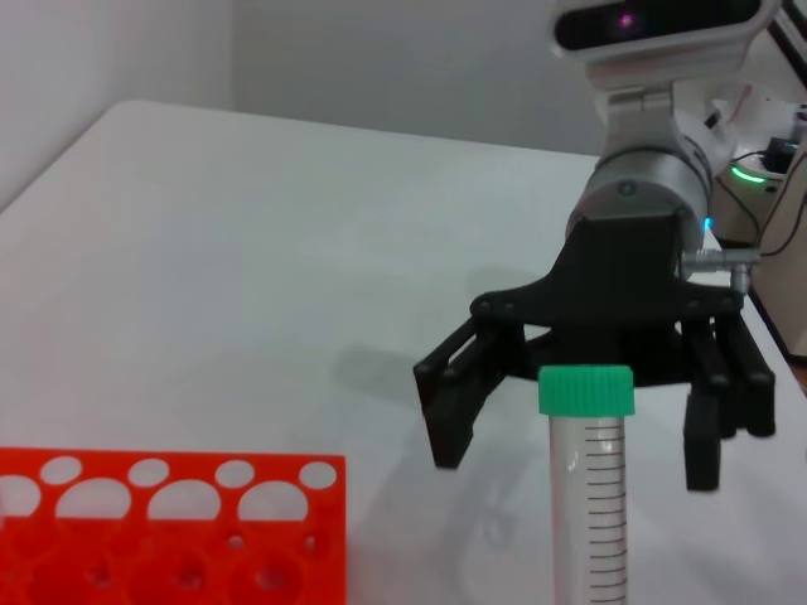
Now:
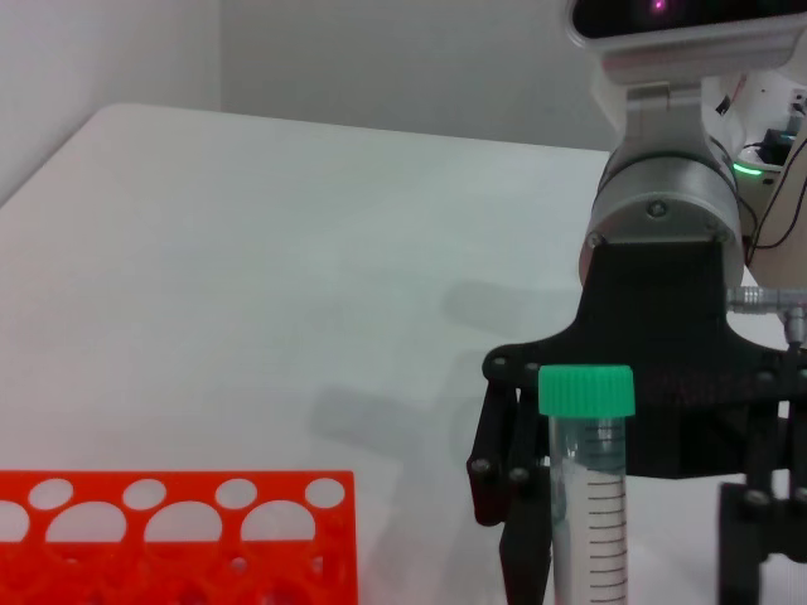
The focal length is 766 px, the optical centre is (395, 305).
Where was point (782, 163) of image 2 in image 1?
[785, 171]
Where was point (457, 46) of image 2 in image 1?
[460, 50]
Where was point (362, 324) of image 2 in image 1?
[362, 317]
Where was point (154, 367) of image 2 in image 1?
[161, 353]
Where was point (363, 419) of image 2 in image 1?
[362, 406]
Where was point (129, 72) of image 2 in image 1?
[140, 71]
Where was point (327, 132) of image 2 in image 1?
[332, 133]
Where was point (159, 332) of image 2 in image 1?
[167, 320]
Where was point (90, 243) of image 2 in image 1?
[101, 235]
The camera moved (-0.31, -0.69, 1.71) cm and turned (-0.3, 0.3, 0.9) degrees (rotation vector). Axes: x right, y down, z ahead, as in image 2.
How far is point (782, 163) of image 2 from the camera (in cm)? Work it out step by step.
Same point in image 1: (785, 171)
Lens distortion: small
Corrected for the turn = (785, 171) rotated by (0.3, -0.3, -0.9) degrees = (778, 161)
Parallax in x = 778 - 782 = -4 px, too small to triangulate
Depth: about 213.6 cm
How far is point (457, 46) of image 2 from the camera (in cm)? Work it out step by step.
Same point in image 1: (460, 50)
Lens distortion: small
Corrected for the turn = (460, 50) rotated by (0.3, -0.3, -0.9) degrees = (452, 45)
Parallax in x = 452 - 457 = -5 px, too small to triangulate
Depth: about 88.6 cm
